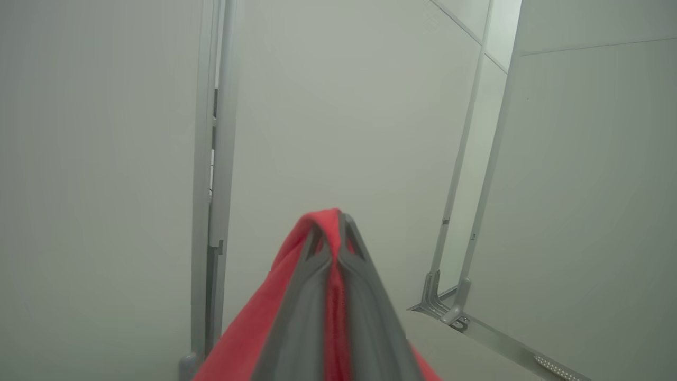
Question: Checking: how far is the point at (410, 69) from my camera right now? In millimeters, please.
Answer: ~825 millimeters

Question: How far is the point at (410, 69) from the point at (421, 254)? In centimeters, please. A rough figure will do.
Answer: ~74 centimeters

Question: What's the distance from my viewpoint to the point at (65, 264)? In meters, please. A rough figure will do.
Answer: ~0.39 meters

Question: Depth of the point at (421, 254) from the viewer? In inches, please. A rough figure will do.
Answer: ~45 inches

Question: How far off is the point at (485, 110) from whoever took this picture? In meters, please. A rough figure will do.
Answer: ~1.11 meters

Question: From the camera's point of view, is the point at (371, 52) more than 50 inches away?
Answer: No

